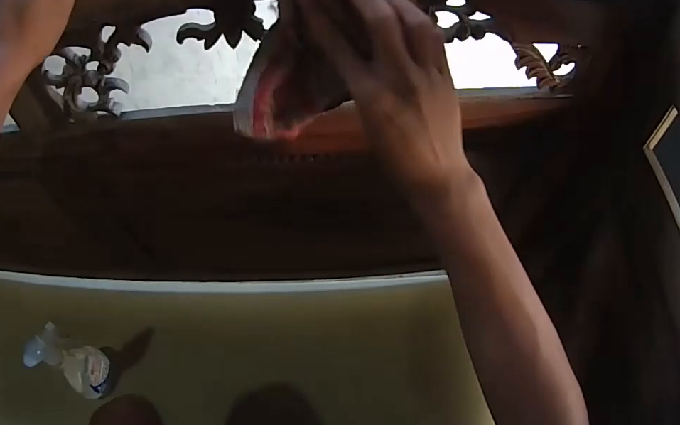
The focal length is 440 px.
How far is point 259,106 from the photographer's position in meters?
0.289

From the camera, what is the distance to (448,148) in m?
0.311

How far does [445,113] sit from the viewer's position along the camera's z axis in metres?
0.309

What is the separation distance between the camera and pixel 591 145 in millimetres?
489

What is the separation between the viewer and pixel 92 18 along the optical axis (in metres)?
0.306

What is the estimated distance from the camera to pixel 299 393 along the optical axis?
0.796 m

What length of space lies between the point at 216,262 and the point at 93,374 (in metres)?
0.356

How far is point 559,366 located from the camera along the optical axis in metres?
0.293

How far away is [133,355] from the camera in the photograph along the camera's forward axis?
0.790 metres

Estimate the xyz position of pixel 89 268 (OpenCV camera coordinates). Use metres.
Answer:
(-0.473, 0.120, 0.733)

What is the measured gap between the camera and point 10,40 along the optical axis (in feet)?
0.746

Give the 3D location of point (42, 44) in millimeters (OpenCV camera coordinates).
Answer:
(-220, -120, 251)

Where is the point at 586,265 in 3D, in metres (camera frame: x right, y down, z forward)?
(0.337, 0.081, 0.526)
